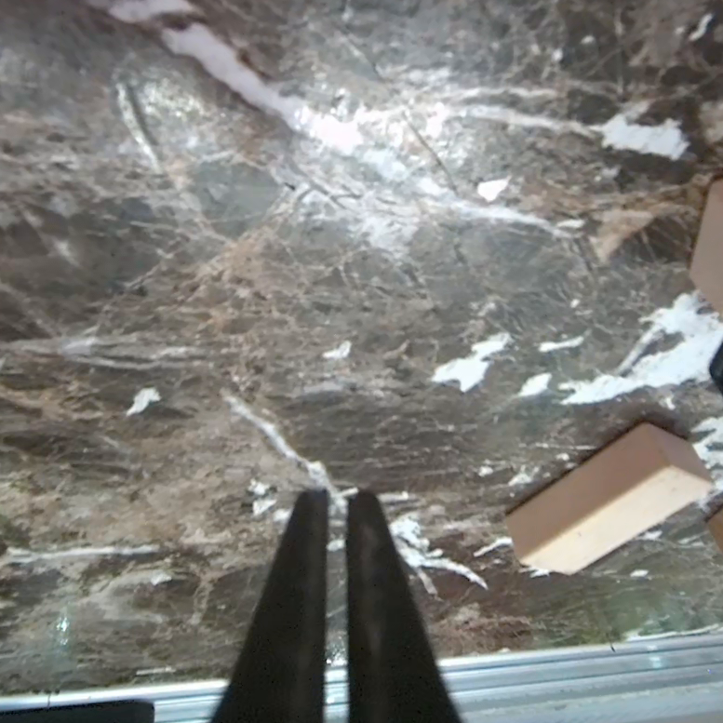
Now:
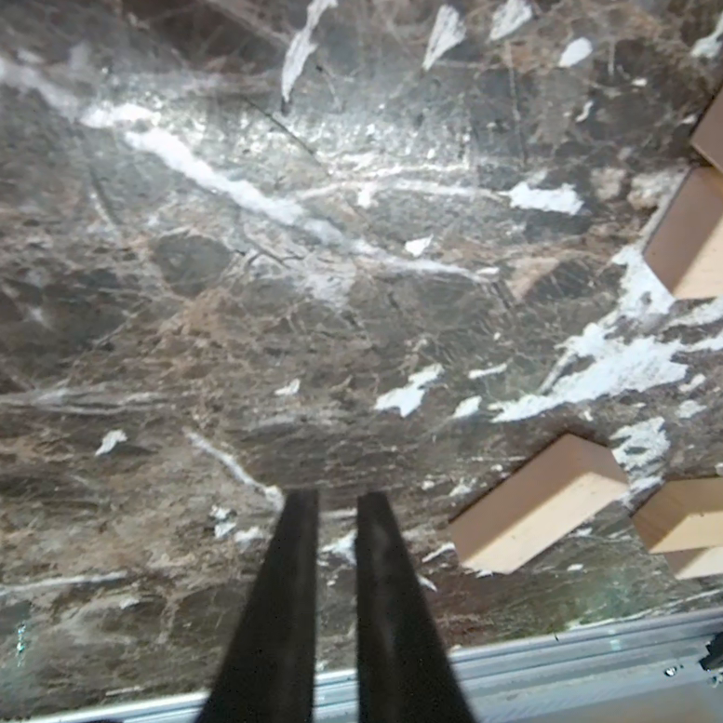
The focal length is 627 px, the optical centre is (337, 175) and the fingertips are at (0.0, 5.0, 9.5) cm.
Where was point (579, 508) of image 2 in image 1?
[654, 507]
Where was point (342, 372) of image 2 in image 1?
[398, 336]
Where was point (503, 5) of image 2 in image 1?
out of view
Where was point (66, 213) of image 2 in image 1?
[94, 127]
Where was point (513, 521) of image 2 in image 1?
[578, 517]
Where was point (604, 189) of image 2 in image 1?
[714, 129]
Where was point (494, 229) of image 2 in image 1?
[582, 172]
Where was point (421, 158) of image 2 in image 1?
[502, 79]
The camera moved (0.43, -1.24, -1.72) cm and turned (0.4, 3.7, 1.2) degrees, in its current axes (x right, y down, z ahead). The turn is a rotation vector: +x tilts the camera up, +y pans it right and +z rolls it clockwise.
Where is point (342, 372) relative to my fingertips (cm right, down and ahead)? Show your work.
Same point in image 1: (398, 336)
Lens distortion: small, but non-square pixels can throw off triangulation
Depth ≈ 16.5 cm
Right of the camera ≈ 0.1 cm
Down from the camera ≈ 4.9 cm
From the fingertips = (right, down, depth) − fingertips = (0.1, 4.9, 16.5) − (0.0, 5.0, 9.5) = (0.1, -0.1, 7.0) cm
Is that point where the fingertips would close? no
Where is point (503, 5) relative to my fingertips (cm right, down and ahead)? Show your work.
Same point in image 1: out of view, so can't triangulate
Depth ≈ 11.3 cm
Right of the camera ≈ 3.0 cm
Down from the camera ≈ -2.9 cm
From the fingertips = (right, down, depth) − fingertips = (3.0, -2.9, 11.3) − (0.0, 5.0, 9.5) = (3.0, -7.9, 1.8) cm
Is that point where the fingertips would close? no
